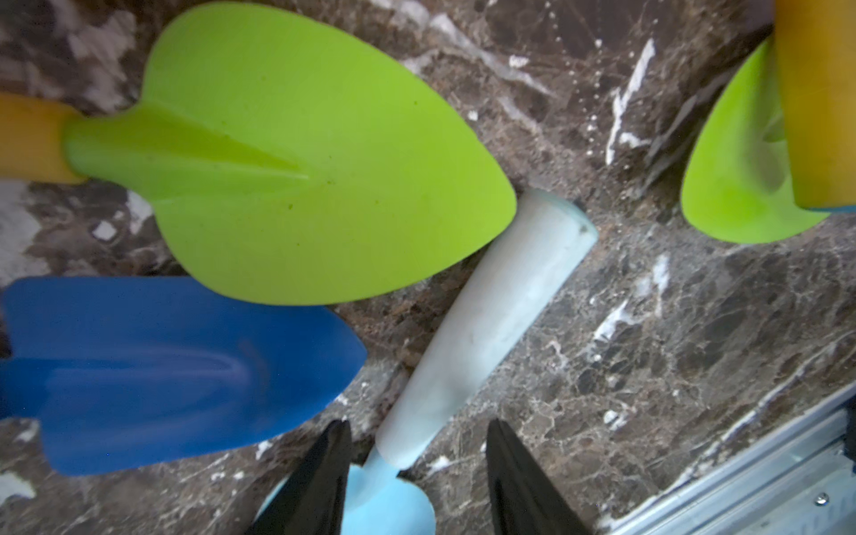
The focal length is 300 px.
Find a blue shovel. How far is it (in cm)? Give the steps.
Location: (153, 370)
Edge pixels: (182, 277), (183, 457)
Size in the image = sqrt((183 - 182)^2 + (457 - 277)^2) = 180 px
Actual size: about 5.8 cm
Distance = focal length * actual size / size in the image = 300 * 5.8 / 180 = 9.7 cm
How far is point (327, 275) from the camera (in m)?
0.096
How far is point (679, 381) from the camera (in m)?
0.151
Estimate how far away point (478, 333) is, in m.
0.094
